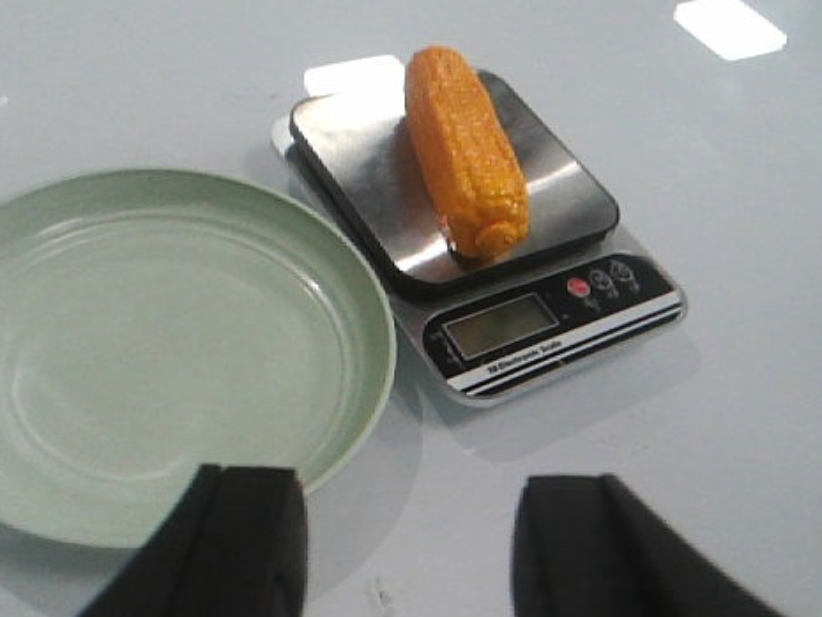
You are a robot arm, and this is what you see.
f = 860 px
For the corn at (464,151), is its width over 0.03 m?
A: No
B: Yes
B
